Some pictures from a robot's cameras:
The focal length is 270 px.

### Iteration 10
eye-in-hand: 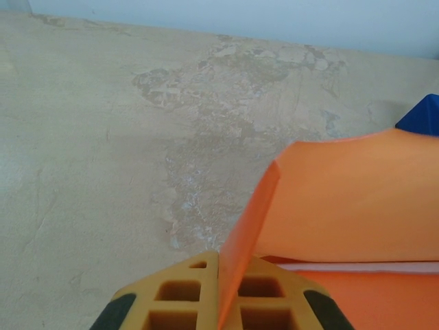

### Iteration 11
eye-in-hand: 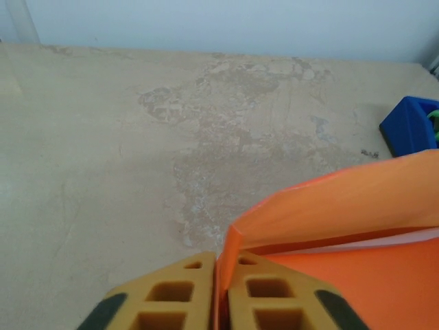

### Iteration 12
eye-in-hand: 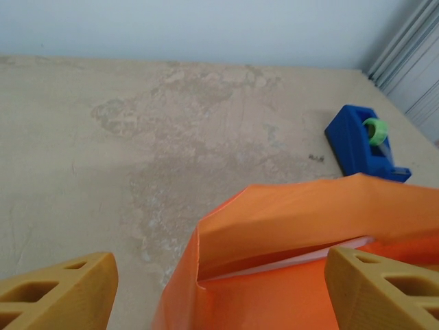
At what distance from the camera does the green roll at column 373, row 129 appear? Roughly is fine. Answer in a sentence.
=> It's 16 inches away.
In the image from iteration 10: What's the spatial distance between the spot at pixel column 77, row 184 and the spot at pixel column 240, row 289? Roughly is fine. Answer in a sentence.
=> That's roughly 9 inches.
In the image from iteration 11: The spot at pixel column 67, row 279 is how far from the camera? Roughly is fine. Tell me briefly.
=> 9 inches from the camera.
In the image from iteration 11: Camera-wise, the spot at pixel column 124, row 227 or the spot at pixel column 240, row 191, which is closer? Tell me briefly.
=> The spot at pixel column 124, row 227, I think.
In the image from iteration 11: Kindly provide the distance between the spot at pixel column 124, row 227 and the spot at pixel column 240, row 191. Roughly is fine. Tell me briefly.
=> About 5 inches.
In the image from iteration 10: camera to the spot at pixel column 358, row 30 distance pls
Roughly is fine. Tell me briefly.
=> Depth: 23 inches.
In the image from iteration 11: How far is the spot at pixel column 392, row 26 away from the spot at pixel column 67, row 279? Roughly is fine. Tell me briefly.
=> Just about 31 inches.
